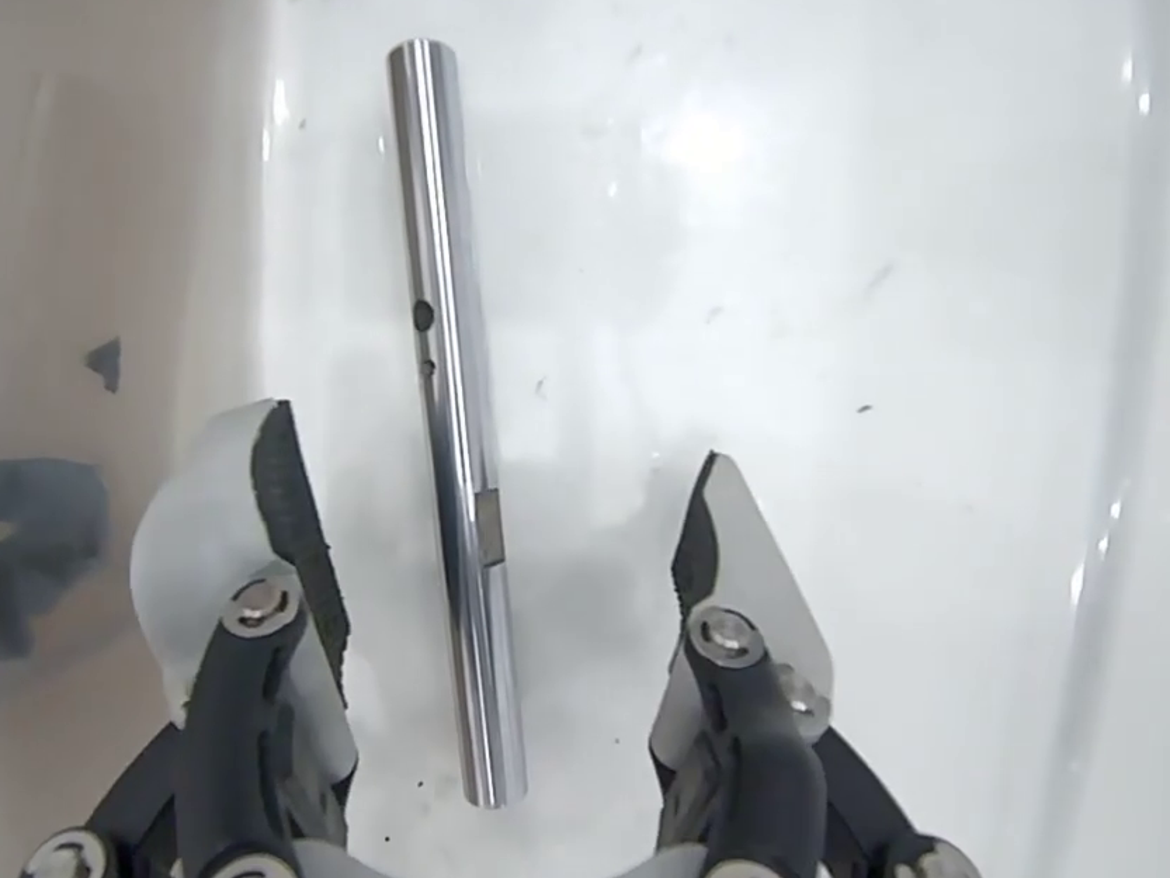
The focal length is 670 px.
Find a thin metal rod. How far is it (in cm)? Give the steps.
Location: (448, 412)
Opposite edges: (418, 40), (501, 807)
Size in the image = sqrt((501 - 418)^2 + (807 - 40)^2) = 771 px
Physical size ≈ 16.4 cm
Distance = focal length * physical size / size in the image = 670 * 16.4 / 771 = 14.3 cm
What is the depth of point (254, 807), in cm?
6.6
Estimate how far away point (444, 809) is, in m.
0.156
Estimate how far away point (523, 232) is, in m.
0.137
